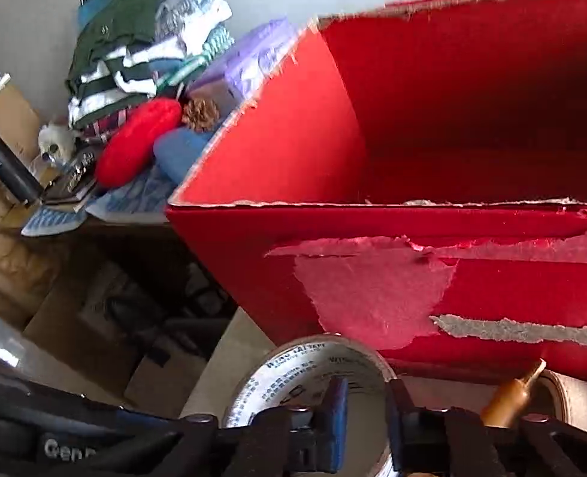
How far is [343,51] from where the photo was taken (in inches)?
11.70

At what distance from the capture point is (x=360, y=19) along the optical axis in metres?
0.27

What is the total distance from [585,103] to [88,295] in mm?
1276

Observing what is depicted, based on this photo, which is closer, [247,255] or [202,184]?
[247,255]

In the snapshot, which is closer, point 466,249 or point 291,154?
point 466,249

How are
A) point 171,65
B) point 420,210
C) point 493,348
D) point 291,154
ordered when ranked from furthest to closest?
point 171,65 > point 291,154 > point 493,348 > point 420,210

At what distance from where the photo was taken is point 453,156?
0.33m

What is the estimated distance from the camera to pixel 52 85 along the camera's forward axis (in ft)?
4.26

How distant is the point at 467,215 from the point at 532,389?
0.322 ft

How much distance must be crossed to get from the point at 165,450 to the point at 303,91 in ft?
0.83

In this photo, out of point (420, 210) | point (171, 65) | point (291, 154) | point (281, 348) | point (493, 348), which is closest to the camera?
point (420, 210)

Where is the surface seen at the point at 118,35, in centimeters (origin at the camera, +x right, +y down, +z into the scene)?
(-28.8, -32.3, 62.1)

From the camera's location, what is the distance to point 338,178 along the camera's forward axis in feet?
1.07

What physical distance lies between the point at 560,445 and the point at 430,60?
0.27 meters

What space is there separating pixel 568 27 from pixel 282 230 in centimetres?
21.2

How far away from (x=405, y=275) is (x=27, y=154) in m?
1.17

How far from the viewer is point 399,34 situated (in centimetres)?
26.8

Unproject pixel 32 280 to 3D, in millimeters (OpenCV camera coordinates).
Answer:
(-724, 97, 1073)

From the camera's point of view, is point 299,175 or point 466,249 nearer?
point 466,249

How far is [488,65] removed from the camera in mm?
257

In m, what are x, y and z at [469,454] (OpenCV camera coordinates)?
(0.030, 0.038, 0.067)

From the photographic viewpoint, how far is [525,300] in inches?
5.59

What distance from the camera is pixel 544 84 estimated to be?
0.25 m
